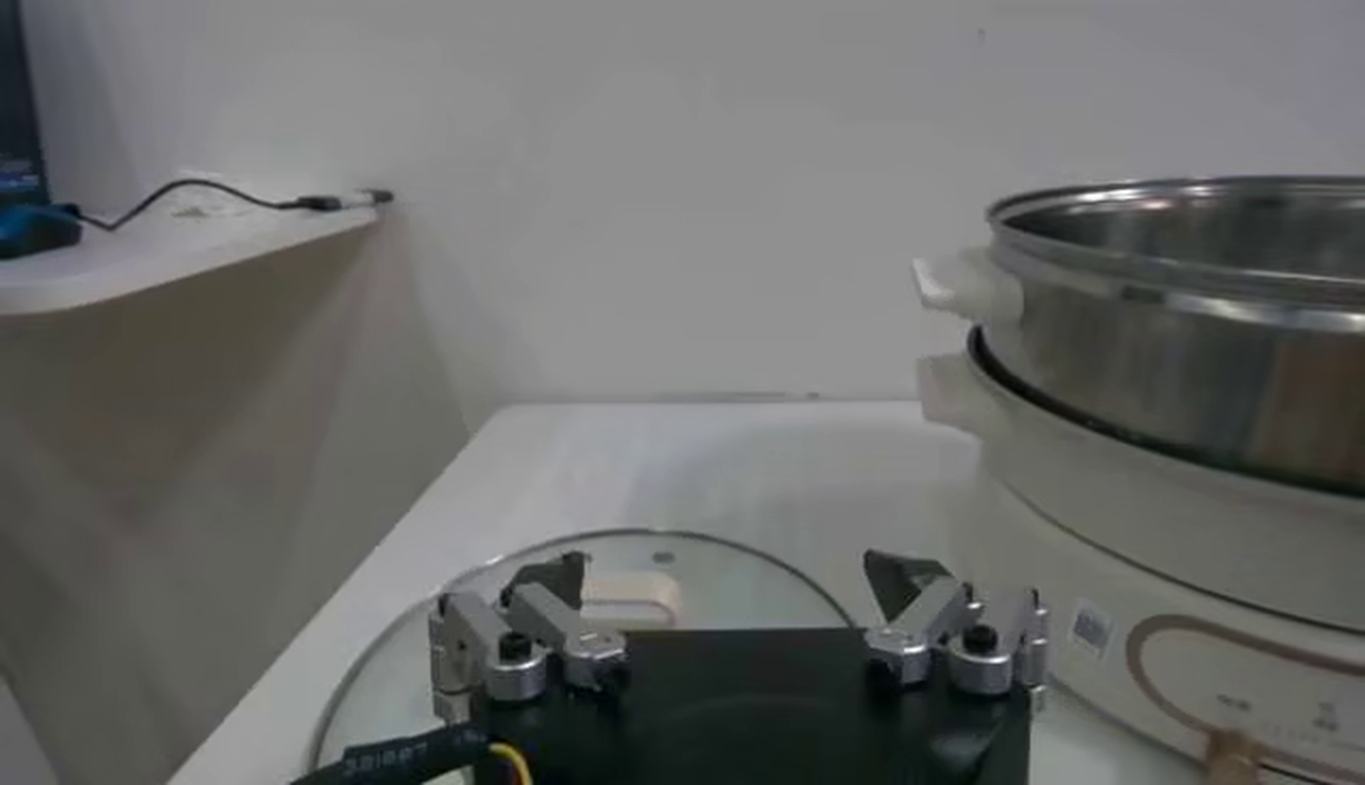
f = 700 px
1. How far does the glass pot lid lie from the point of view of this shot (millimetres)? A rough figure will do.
Roughly 402 millimeters.
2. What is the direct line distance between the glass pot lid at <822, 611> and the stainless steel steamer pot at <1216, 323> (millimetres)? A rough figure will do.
Roughly 245 millimeters.
